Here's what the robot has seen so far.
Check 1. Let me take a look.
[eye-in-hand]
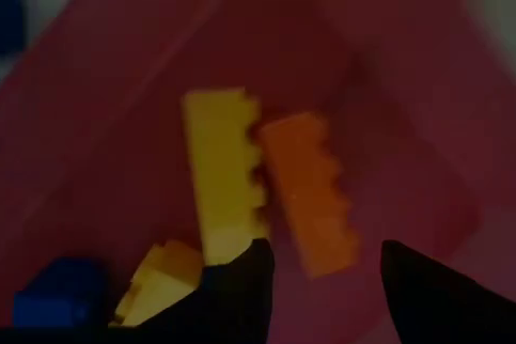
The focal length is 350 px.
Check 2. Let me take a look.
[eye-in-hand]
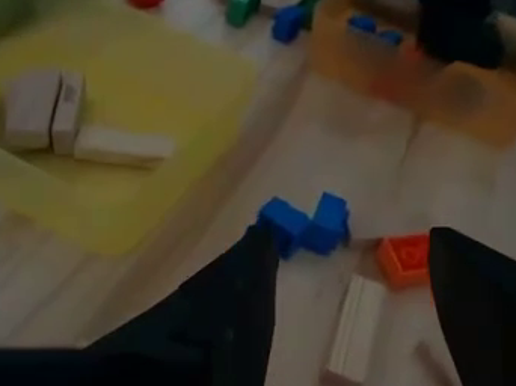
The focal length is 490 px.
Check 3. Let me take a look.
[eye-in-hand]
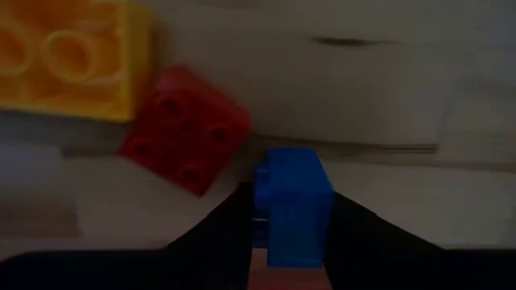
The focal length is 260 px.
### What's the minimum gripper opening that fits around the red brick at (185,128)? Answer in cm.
The red brick at (185,128): about 3.1 cm.

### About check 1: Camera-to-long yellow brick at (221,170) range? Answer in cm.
Close to 12.4 cm.

